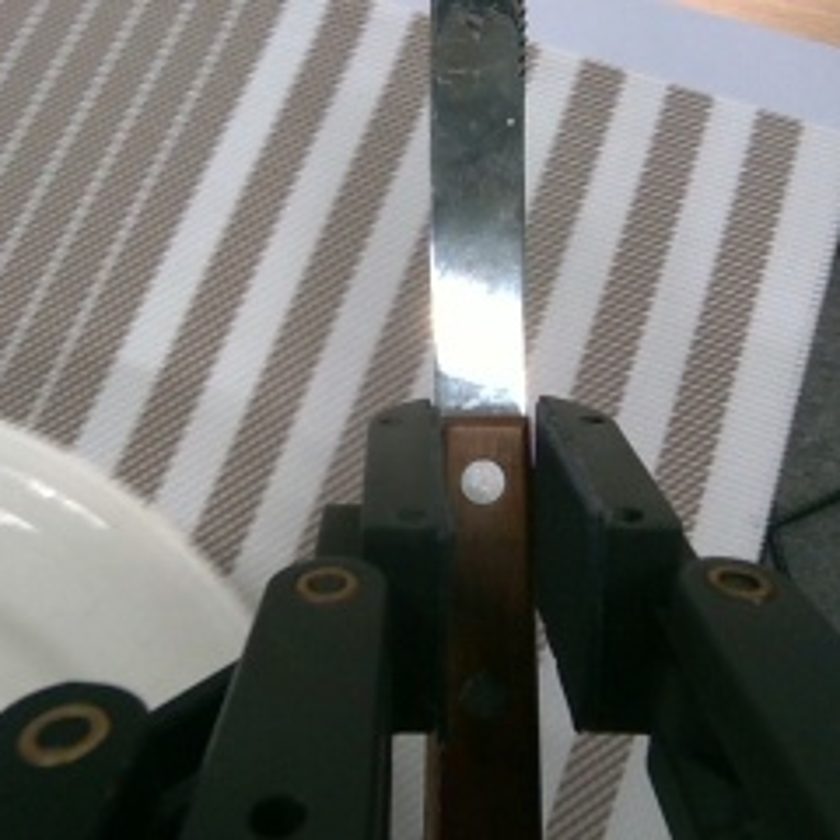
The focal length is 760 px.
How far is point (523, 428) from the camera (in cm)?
9.6
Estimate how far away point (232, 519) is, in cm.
16.6
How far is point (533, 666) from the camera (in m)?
0.091
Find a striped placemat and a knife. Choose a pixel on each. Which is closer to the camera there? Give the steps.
Striped placemat: at (54, 215), depth ≈ 18.5 cm
Knife: at (484, 743), depth ≈ 8.9 cm
Compare the depths: 8.9 < 18.5
Answer: knife
